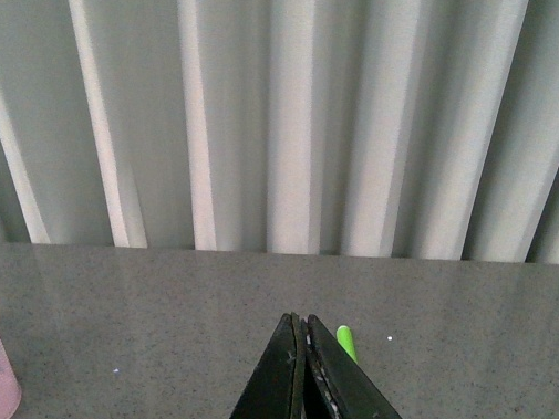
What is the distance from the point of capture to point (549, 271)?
62.0cm

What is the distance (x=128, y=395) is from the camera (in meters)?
0.404

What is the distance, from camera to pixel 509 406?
1.347 feet

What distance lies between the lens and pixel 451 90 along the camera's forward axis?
1.826ft

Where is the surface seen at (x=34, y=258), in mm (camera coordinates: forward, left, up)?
(612, 354, -70)

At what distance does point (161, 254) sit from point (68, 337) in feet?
0.619

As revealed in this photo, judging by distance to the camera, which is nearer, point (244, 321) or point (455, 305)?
point (244, 321)

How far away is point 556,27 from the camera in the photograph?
0.508 metres

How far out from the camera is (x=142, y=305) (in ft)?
1.729

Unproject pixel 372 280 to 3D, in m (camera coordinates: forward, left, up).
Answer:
(0.591, -0.123, -0.094)

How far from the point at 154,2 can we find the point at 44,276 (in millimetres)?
380

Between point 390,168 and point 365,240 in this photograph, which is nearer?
point 390,168

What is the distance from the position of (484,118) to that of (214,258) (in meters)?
0.388

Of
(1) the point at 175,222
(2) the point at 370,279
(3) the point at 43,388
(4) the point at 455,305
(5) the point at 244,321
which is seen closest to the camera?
(3) the point at 43,388

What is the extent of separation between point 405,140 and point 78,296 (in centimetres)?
45.7

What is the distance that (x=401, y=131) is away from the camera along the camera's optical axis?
548mm

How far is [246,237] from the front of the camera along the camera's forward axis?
674 millimetres

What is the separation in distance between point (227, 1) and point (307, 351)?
0.502 m

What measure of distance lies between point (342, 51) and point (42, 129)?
1.328 ft

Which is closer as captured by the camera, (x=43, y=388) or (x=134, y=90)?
(x=43, y=388)

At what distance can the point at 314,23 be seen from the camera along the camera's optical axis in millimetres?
495

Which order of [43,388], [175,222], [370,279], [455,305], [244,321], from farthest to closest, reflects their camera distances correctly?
1. [175,222]
2. [370,279]
3. [455,305]
4. [244,321]
5. [43,388]

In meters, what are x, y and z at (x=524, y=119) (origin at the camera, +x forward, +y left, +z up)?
(0.558, -0.298, 0.109)
